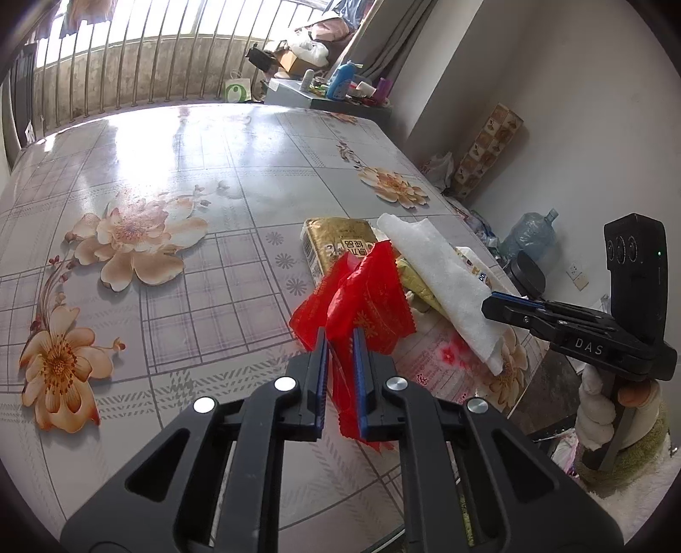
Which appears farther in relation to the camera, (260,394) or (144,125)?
(144,125)

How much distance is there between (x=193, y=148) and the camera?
0.832 ft

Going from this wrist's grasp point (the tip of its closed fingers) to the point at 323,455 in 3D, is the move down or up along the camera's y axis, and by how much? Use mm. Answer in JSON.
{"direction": "down", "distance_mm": 65}

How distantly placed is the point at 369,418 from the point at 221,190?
234 millimetres

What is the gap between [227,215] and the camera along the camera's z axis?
206 mm

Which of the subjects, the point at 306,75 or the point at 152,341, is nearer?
the point at 152,341

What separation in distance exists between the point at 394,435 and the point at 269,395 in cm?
3.9

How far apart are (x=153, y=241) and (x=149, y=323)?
0.070 metres

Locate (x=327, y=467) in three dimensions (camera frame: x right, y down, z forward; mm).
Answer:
(-8, 106, 112)

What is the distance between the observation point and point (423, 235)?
227 mm

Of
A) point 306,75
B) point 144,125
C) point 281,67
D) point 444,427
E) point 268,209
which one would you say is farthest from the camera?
point 281,67

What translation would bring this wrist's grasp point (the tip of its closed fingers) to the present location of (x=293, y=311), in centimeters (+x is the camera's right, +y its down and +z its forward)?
(-3.2, -0.8, 4.2)

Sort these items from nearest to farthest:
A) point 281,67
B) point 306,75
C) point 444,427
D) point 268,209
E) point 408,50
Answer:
point 444,427
point 268,209
point 306,75
point 408,50
point 281,67

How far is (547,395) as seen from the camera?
83.4 centimetres

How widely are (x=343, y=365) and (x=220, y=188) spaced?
206 millimetres

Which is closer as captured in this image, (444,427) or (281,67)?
(444,427)

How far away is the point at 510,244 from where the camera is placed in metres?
1.328

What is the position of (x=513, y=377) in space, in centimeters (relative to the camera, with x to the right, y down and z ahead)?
(16.6, 10.4, 19.8)

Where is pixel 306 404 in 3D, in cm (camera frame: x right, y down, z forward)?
(-1.1, 4.0, 7.0)

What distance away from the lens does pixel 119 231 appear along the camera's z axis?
0.501ft

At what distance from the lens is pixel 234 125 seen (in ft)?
1.053

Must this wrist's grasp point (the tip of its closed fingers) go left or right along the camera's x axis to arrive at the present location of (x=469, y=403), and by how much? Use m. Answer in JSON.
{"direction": "right", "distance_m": 0.038}

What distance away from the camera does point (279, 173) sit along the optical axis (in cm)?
27.5

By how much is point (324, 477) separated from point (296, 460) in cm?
1.8

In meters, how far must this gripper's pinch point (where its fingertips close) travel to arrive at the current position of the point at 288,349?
0.042

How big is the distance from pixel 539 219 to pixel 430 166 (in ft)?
2.440

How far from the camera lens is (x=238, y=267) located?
178 millimetres
